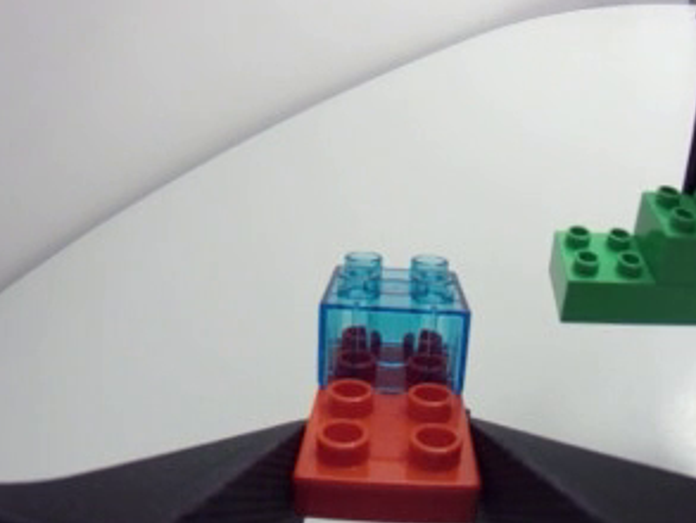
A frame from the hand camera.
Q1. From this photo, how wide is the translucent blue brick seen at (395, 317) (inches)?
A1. 1.2 inches.

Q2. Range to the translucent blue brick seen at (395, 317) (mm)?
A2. 111 millimetres.

